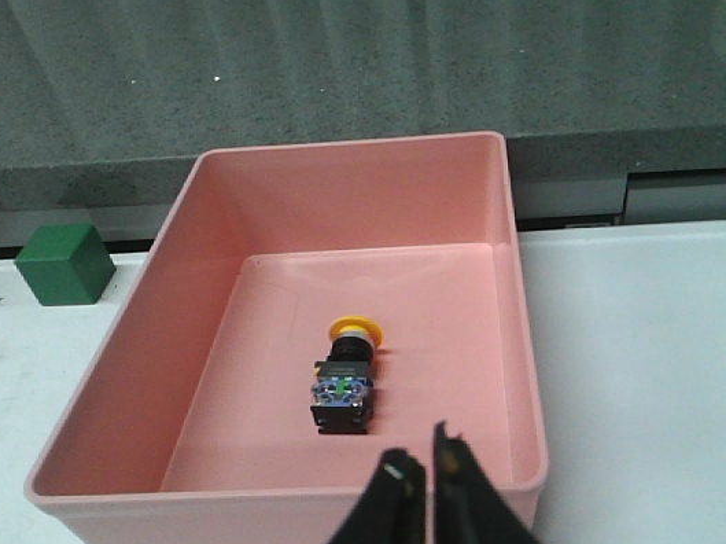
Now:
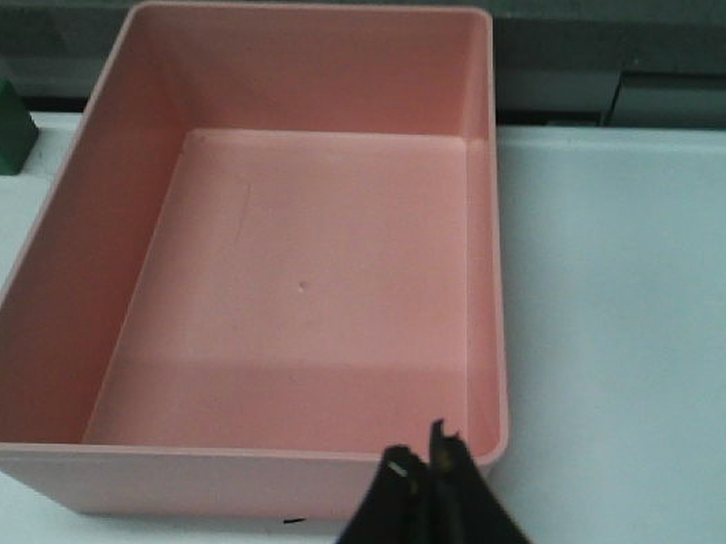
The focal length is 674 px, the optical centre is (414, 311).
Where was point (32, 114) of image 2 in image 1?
[111, 255]
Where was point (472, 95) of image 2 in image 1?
[494, 202]
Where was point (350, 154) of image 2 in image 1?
[389, 265]
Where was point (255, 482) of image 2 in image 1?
[313, 528]
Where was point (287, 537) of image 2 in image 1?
out of view
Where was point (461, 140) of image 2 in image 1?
[488, 245]
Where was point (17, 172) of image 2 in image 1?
[95, 301]
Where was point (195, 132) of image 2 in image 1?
[252, 258]
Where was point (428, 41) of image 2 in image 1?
[451, 160]
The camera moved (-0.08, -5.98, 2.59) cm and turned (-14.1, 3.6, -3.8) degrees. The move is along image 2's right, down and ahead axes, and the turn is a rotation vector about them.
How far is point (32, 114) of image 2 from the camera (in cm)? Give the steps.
In image 1: (111, 255)
Lens distortion: small
Without the rotation = (111, 255) rotated by (14.1, -3.6, 3.8) degrees = (49, 52)
Shift in y = 52 − 114 = -62 px
Pixels from centre = 52 − 311 = -259 px
Depth = (focal length × move down − pixels from centre × move ahead) ÷ shift = (674 × (-5.98) − (-259) × 2.59) ÷ (-62) = (-4030.52 − (-670.81)) ÷ (-62) = -3359.71 ÷ (-62) = 54.2 cm
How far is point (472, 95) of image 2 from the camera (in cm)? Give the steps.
In image 1: (494, 202)
Lens distortion: small
Without the rotation = (494, 202) rotated by (14.1, -3.6, 3.8) degrees = (469, 27)
Shift in y = 27 − 95 = -68 px
Pixels from centre = 27 − 311 = -284 px
Depth = (focal length × move down − pixels from centre × move ahead) ÷ shift = (674 × (-5.98) − (-284) × 2.59) ÷ (-68) = (-4030.52 − (-735.56)) ÷ (-68) = -3294.96 ÷ (-68) = 48.5 cm
